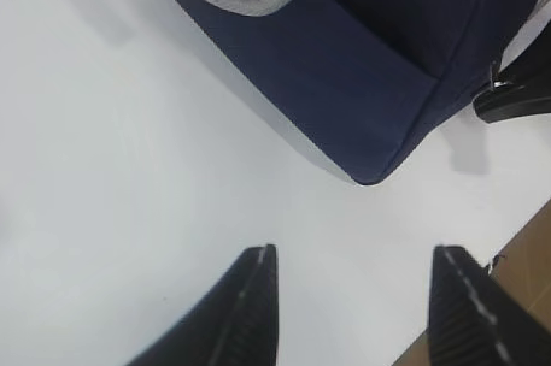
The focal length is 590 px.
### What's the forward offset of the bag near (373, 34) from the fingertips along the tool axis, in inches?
Around 7 in.

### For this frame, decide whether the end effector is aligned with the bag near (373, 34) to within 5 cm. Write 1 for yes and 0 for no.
1

